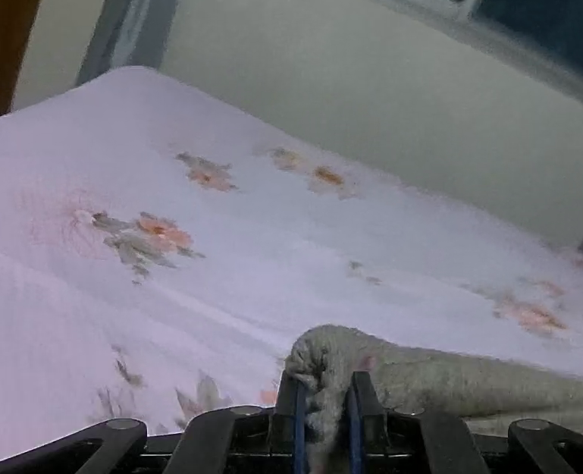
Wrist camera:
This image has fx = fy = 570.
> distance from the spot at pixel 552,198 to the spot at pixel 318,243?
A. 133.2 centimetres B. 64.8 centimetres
A
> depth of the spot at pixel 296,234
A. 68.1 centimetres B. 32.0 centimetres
A
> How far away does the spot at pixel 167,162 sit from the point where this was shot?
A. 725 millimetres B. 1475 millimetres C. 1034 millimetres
A
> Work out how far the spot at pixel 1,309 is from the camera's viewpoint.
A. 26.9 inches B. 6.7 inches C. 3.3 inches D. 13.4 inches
D
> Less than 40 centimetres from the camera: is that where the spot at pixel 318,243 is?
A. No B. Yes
A
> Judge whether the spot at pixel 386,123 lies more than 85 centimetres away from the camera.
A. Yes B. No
A
